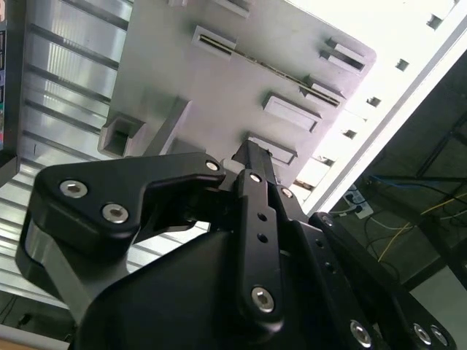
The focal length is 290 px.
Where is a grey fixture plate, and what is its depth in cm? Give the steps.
Pixel: (164, 69)
Opposite edges: (121, 61), (344, 103)
Size in pixels = √((344 - 121)² + (103 - 61)²) = 227 px
Real size ≈ 21.3 cm
Distance = focal length · real size / size in pixels = 290 · 21.3 / 227 = 27.2 cm
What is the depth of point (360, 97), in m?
0.290
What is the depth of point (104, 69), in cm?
28.4
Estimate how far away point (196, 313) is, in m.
0.064
